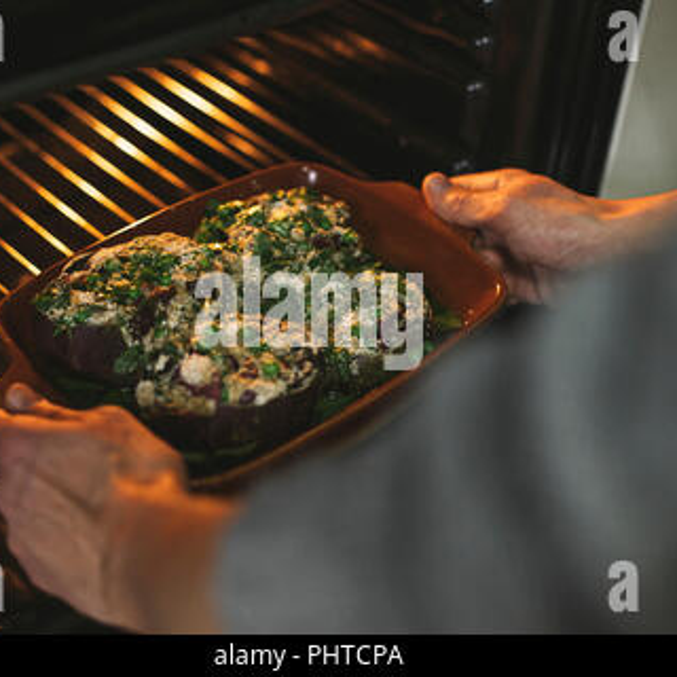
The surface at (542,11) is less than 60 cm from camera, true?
No
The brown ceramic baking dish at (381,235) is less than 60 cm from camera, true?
No
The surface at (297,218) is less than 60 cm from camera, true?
No
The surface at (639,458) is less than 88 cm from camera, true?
Yes
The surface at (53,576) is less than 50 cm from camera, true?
No
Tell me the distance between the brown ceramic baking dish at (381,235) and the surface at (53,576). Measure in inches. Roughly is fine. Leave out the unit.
12
